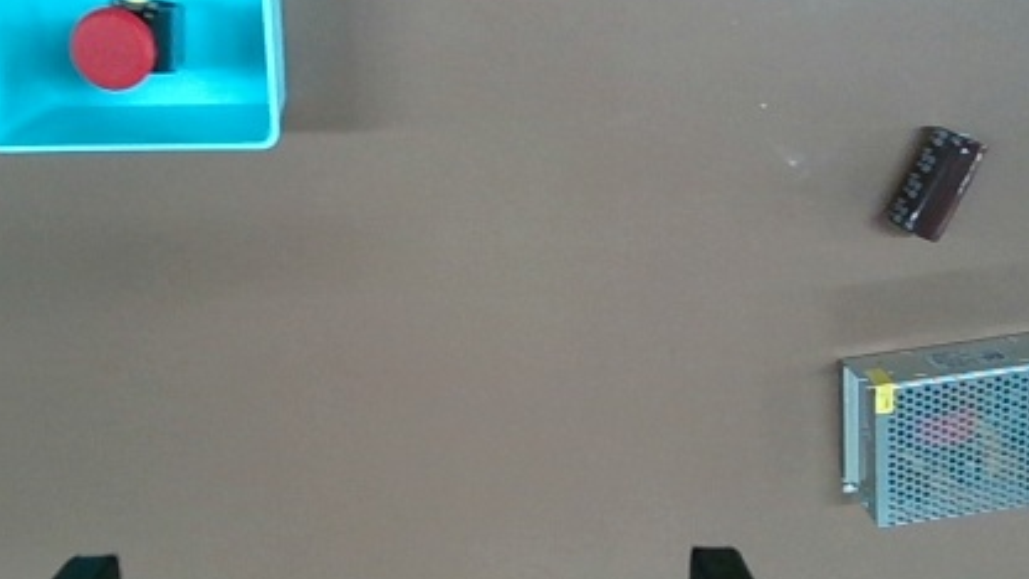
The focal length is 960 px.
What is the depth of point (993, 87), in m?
0.544
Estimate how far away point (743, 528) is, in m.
0.625
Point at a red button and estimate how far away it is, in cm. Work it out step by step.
Position in the image: (110, 45)
Edge pixels: (83, 17), (144, 79)
Apparent size = sqrt((144 - 83)^2 + (79 - 17)^2) = 87 px
Actual size: about 3.8 cm
Depth = focal length * actual size / apparent size = 960 * 3.8 / 87 = 41.9 cm
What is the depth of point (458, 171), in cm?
54.7
